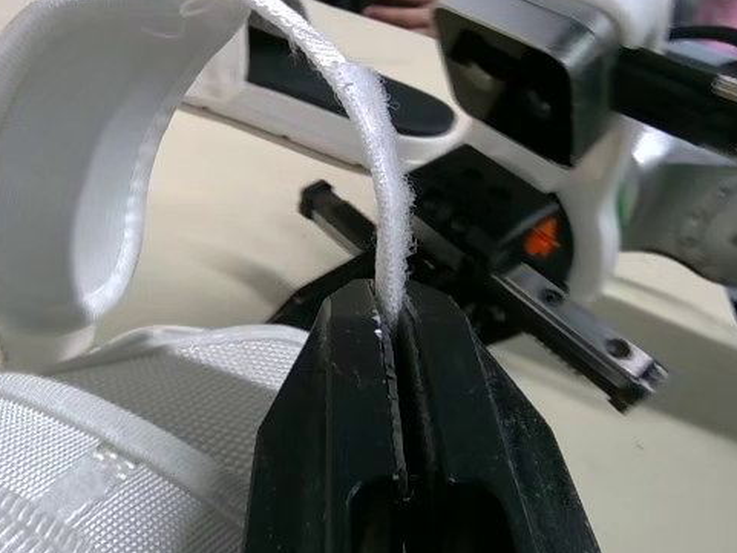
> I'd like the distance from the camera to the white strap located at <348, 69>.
~78mm.
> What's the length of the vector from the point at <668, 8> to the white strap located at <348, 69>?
~89mm.
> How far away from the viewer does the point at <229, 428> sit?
~98mm.
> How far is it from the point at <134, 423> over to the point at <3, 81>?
~54mm.
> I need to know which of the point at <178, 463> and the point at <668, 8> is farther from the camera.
The point at <668, 8>.
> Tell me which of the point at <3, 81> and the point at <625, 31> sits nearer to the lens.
The point at <3, 81>.
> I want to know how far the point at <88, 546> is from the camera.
~73mm.
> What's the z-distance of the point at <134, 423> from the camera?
~90mm.
